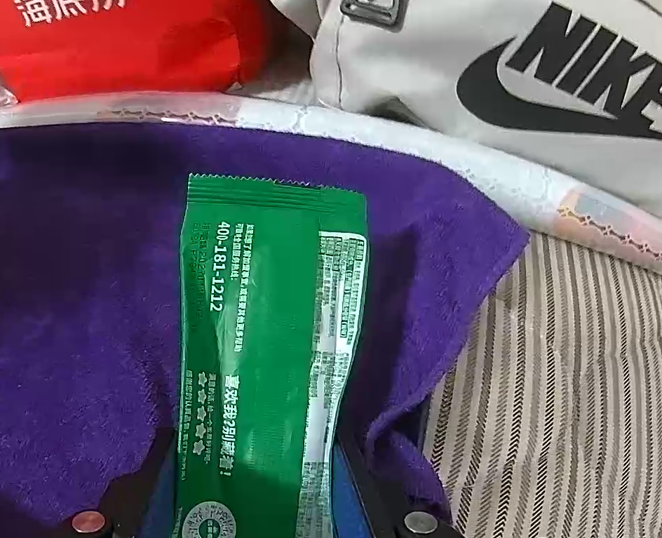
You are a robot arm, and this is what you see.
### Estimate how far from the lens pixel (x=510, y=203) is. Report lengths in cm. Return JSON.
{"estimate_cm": 19.5}

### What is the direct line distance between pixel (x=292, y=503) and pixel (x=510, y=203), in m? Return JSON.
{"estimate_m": 0.164}

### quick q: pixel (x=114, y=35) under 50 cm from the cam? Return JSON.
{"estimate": true}

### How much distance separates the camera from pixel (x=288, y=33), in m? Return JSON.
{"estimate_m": 0.275}

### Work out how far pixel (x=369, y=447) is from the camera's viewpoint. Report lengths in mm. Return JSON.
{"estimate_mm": 110}

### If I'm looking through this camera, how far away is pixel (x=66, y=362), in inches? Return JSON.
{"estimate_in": 5.9}

